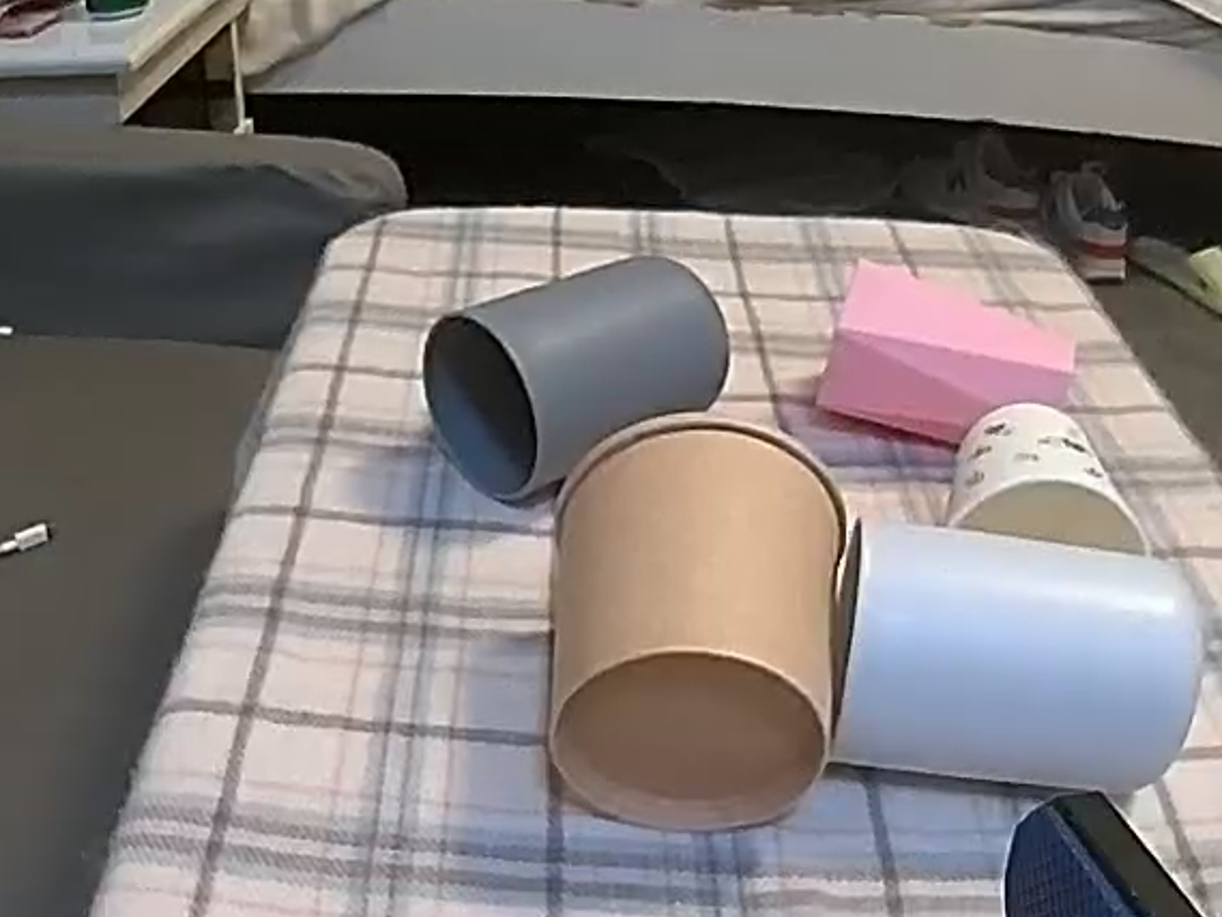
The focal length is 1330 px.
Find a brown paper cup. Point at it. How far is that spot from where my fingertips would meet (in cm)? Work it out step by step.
Where the fingertips would meet: at (485, 778), depth ≈ 13.1 cm
Brown paper cup: at (699, 548), depth ≈ 34.3 cm
Forward = object depth - fingertip depth = 34.3 - 13.1 = 21.2 cm
Right of the fingertips ≈ 5.5 cm
Down from the fingertips ≈ -0.5 cm
Total distance = √(forward² + right² + down²) = √(21.2² + 5.5² + (-0.5)²) = 21.9 cm
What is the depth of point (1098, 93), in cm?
160.0
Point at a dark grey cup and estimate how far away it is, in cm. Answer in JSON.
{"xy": [542, 372], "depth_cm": 45.8}
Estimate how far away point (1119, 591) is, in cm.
33.6
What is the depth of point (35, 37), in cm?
121.4
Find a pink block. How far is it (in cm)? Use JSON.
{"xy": [924, 364], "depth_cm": 49.4}
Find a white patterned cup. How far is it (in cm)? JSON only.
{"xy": [1031, 479], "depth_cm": 38.1}
